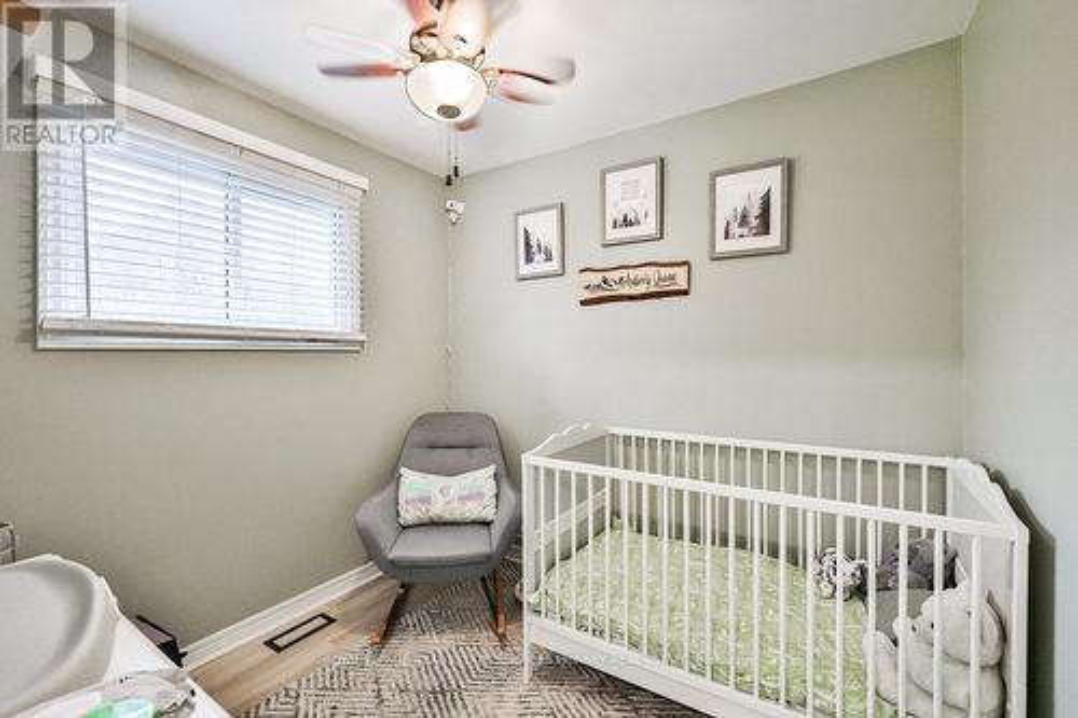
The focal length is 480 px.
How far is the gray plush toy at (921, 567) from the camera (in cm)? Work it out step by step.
Endpoints: (876, 568), (955, 566)
Actual size ≈ 27.8 cm
Size in the image = √((955 − 876)² + (568 − 566)²) = 79 px
Depth = focal length × actual size ÷ size in the image = 480 × 27.8 ÷ 79 = 168.9 cm
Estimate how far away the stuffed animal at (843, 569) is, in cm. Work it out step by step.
Endpoints: (813, 571), (867, 571)
Actual size ≈ 20.4 cm
Size in the image = 867 − 813 = 54 px
Depth = focal length × actual size ÷ size in the image = 480 × 20.4 ÷ 54 = 181.3 cm
